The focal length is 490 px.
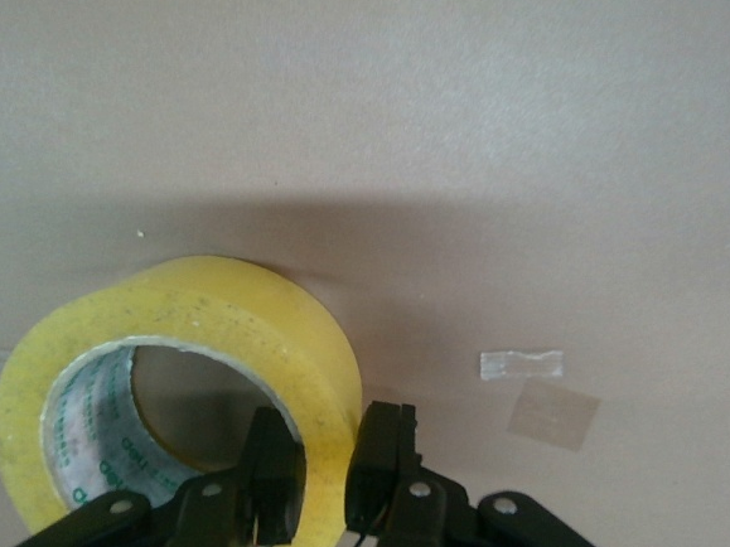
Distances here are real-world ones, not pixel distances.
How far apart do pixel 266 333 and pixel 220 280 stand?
0.084 ft

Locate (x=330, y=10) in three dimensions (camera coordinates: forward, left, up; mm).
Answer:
(164, 11, 89)

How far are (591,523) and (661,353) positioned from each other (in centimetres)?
7.6

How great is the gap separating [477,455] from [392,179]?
0.370 feet

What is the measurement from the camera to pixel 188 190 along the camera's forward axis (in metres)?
0.18

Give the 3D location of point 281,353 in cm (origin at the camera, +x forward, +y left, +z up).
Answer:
(13.0, 2.2, -2.1)

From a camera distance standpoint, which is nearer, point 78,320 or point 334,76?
point 78,320

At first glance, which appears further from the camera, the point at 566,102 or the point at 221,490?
the point at 566,102

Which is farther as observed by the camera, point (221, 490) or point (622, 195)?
point (622, 195)

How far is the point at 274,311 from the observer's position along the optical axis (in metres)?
0.14

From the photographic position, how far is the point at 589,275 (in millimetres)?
176

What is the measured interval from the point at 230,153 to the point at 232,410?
100 millimetres

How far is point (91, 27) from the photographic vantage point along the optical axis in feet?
0.56

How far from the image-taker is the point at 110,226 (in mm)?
183

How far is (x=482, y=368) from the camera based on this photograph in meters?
0.18

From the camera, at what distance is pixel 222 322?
0.13 metres

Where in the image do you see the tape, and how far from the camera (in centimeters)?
(173,393), 19.5 centimeters

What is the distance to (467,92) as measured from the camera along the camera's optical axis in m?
0.17
